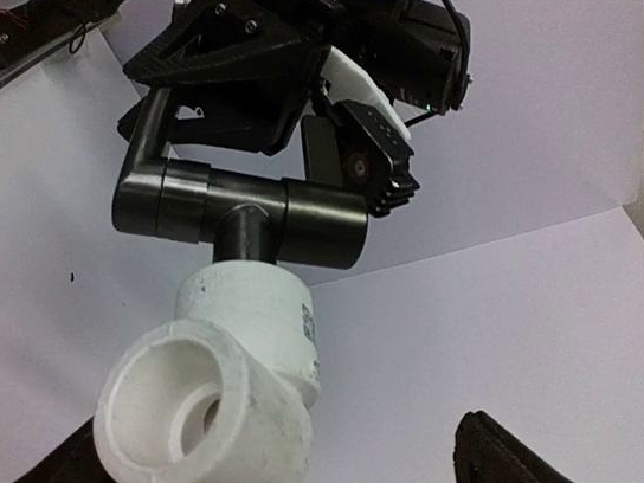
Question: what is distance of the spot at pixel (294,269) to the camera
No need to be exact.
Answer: Roughly 99cm

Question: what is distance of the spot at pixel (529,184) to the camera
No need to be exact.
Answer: Roughly 81cm

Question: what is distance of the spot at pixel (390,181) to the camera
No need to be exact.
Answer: Roughly 17cm

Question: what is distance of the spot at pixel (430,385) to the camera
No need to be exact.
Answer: Roughly 74cm

